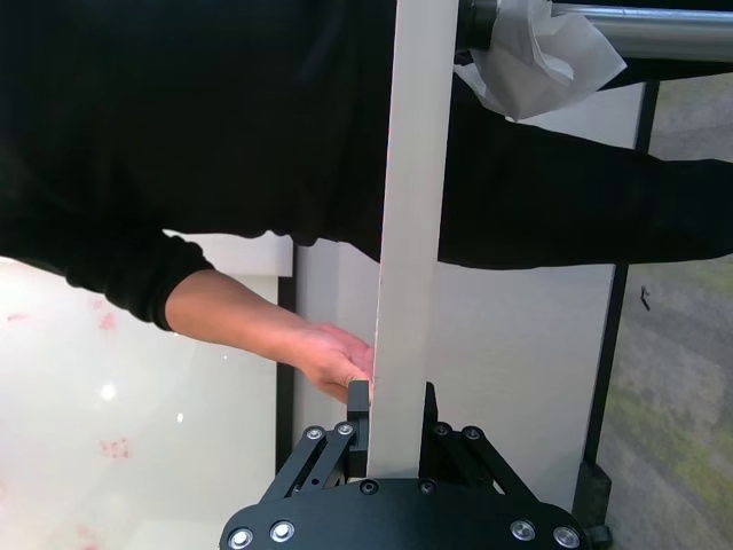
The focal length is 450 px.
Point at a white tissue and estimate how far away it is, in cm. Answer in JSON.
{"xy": [545, 62], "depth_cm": 24.8}
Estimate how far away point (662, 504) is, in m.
1.150
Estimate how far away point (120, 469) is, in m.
1.443
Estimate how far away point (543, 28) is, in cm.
25.6
